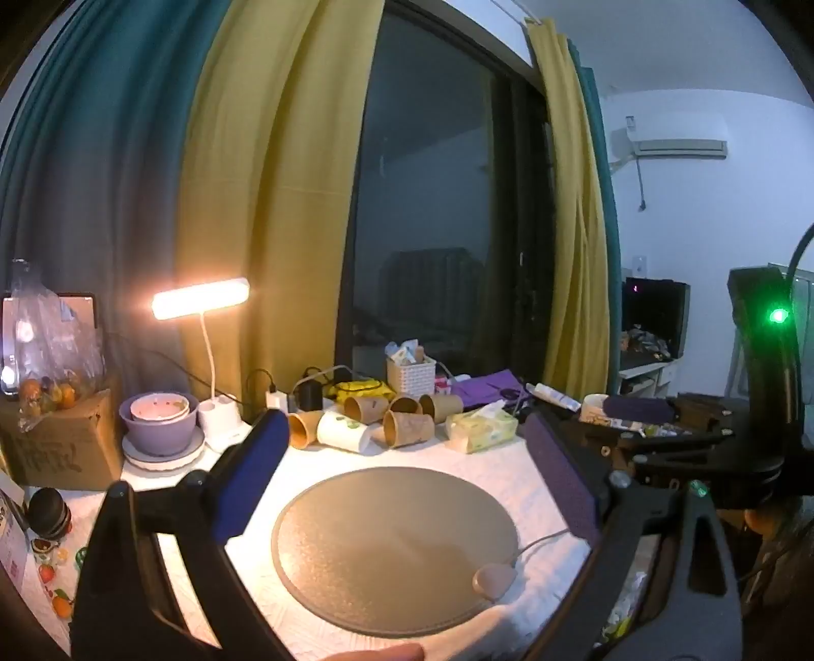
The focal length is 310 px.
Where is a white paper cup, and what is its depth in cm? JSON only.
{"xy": [344, 432], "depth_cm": 53.1}
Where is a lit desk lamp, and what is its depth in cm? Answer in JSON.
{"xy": [201, 300], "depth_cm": 38.2}
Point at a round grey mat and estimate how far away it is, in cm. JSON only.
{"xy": [387, 549], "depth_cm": 30.5}
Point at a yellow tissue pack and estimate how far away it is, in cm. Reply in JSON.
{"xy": [481, 430], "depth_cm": 54.5}
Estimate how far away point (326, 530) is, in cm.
33.0
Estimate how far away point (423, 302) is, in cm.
103.2
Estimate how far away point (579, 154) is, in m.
1.073
